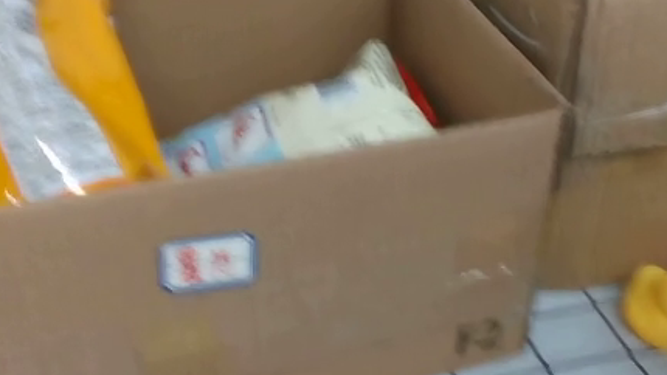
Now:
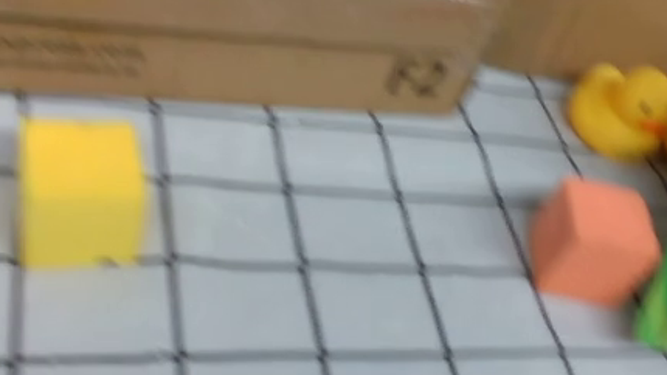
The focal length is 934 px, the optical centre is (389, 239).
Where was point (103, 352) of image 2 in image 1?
out of view
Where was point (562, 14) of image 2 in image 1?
[593, 240]
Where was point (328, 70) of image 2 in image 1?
[405, 356]
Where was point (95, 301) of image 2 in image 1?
out of view
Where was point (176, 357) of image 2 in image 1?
out of view
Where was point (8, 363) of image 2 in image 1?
out of view
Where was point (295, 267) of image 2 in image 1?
out of view
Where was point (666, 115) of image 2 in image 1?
out of view
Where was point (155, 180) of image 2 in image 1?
out of view
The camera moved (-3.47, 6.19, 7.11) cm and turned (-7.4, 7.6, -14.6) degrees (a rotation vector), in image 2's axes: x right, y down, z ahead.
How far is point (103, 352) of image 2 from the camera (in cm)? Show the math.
Match in image 1: out of view, so can't triangulate
Estimated depth: about 29.7 cm
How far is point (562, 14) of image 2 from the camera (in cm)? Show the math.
Match in image 1: (593, 240)
Lens distortion: small
With the camera's turn undone = (593, 240) rotated by (7.4, -7.6, 14.6) degrees = (476, 156)
Parallax in y = 156 - 14 = 142 px
Pixels from centre = 156 - 239 = -83 px
Depth = (focal length * move down - pixels from centre * move ahead) / parallax = (934 * 6.19 - (-83) * 7.11) / 142 = (5781.46 - (-590.13)) / 142 = 6371.59 / 142 = 44.9 cm
